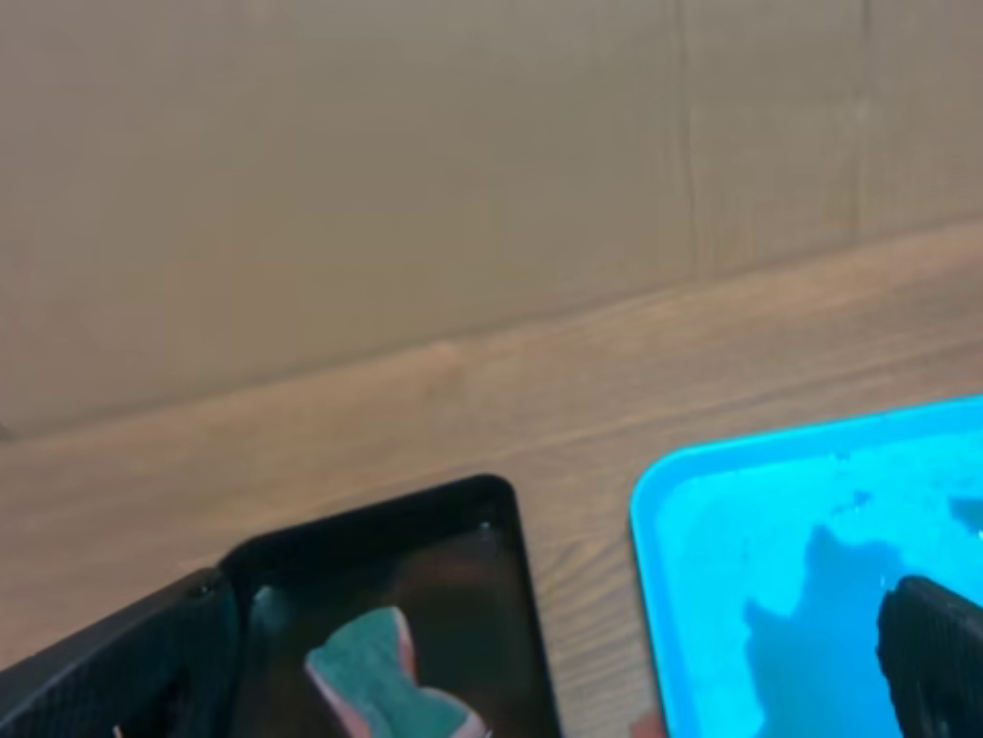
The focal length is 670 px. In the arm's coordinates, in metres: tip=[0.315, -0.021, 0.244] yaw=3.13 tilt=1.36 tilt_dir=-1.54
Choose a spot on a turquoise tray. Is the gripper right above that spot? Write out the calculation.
Turquoise tray: pixel (764, 511)
Where the gripper would land: below the picture
Gap right in the picture: about 0.080 m
Gap up in the picture: about 0.205 m
Picture right, in the arm's axes = (cos(yaw), sin(yaw)) = (cos(3.13), sin(3.13)) = (-1.000, 0.012)
Picture up, in the arm's axes = (-sin(yaw), cos(yaw)) = (-0.012, -1.000)
Move = gap right * picture right + gap up * picture up = 0.080 * (-1.000, 0.012) + 0.205 * (-0.012, -1.000) = (-0.082, -0.204) m
Target = tip + move = (0.315, -0.021) + (-0.082, -0.204) = (0.233, -0.225) m
Distance to move = sqrt((-0.082)^2 + (-0.204)^2) = 0.220 m
Lined up (within 0.02 m)? 0.220 >= 0.02, so no
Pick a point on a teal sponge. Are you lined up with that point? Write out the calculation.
Teal sponge: pixel (386, 677)
Where the gripper would land: below the picture
Gap right in the picture: about -0.127 m
Gap up in the picture: about 0.108 m
Picture right, in the arm's axes = (cos(yaw), sin(yaw)) = (cos(3.13), sin(3.13)) = (-1.000, 0.012)
Picture up, in the arm's axes = (-sin(yaw), cos(yaw)) = (-0.012, -1.000)
Move = gap right * picture right + gap up * picture up = -0.127 * (-1.000, 0.012) + 0.108 * (-0.012, -1.000) = (0.126, -0.110) m
Target = tip + move = (0.315, -0.021) + (0.126, -0.110) = (0.441, -0.131) m
Distance to move = sqrt(0.126^2 + (-0.110)^2) = 0.167 m
Lined up (within 0.02 m)? 0.167 >= 0.02, so no
